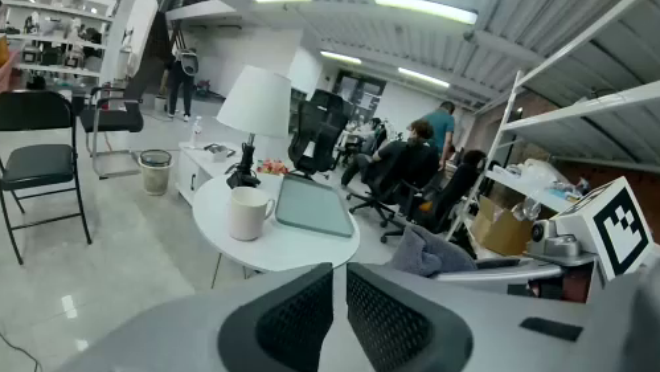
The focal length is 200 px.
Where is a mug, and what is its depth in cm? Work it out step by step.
Pixel: (247, 215)
Opposite edges: (227, 211), (266, 215)
Apparent size = √((266 − 227)² + (215 − 211)²) = 39 px
Actual size ≈ 8.0 cm
Distance = focal length × actual size / apparent size = 200 × 8.0 / 39 = 41.0 cm
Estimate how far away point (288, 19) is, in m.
3.968
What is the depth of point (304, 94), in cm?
522.9
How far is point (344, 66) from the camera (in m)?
5.163
